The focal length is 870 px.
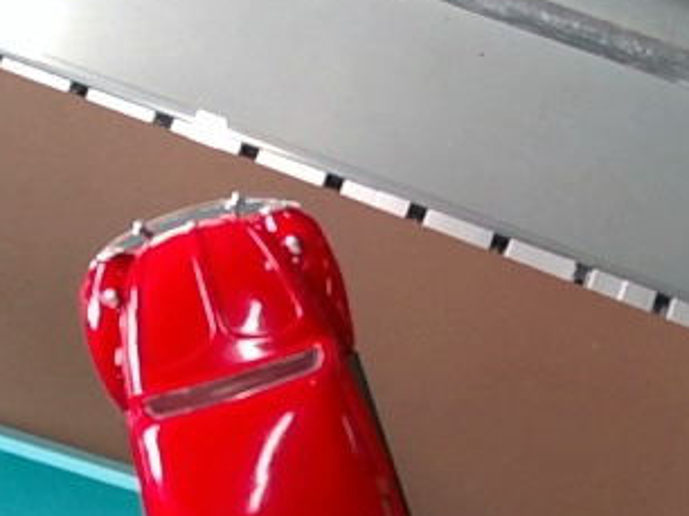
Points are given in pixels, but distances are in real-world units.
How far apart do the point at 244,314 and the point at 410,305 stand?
0.248 meters

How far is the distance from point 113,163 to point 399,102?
0.844m

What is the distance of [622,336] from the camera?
15.25 inches

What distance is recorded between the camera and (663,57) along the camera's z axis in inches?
48.29

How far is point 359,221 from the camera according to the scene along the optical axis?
1.285 feet

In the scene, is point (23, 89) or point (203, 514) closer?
point (203, 514)

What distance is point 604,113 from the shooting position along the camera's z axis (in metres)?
1.209

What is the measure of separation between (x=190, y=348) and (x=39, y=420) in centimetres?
25.7

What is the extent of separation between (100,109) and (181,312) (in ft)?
0.902

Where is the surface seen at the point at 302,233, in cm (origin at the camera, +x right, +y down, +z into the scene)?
(-0.7, -0.4, 15.1)

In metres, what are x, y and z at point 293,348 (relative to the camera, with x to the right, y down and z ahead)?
(-0.008, 0.015, 0.140)

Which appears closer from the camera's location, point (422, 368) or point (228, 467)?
point (228, 467)

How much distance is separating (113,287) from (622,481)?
0.966 ft

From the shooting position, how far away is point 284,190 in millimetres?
392

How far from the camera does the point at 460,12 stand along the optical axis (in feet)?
4.023

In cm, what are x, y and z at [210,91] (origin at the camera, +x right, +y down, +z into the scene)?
(-17.7, -21.8, 119.3)

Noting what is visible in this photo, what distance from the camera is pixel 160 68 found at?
119.7 centimetres

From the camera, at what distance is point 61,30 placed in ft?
3.952

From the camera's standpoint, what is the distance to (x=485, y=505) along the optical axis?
37.0 cm

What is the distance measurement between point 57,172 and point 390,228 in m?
0.147

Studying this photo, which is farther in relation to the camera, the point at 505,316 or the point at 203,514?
the point at 505,316
